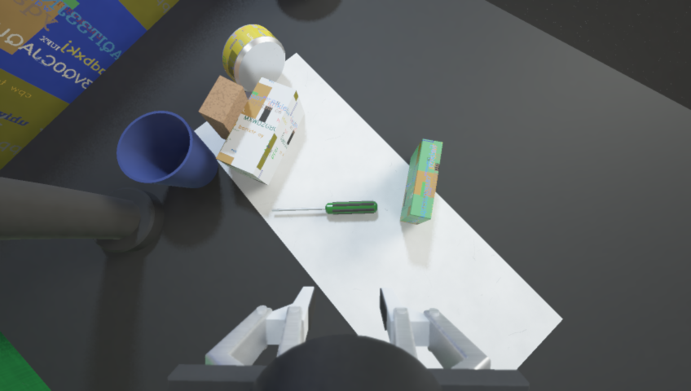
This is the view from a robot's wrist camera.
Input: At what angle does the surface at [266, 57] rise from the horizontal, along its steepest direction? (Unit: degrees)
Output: 90
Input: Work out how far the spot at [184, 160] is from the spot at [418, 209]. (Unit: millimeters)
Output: 274
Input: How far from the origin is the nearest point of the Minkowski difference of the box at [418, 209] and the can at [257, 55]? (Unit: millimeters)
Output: 235
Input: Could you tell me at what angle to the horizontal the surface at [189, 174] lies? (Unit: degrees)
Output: 80
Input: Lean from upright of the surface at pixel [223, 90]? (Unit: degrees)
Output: 76
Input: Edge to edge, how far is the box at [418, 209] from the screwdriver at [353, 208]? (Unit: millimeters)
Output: 33
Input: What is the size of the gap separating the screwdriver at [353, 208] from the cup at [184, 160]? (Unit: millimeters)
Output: 102
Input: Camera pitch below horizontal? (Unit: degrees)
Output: 78
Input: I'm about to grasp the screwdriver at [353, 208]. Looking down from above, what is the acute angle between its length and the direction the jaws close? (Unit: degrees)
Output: 2
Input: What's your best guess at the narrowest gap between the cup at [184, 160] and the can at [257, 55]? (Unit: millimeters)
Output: 88
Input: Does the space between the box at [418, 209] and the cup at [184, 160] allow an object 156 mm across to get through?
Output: yes
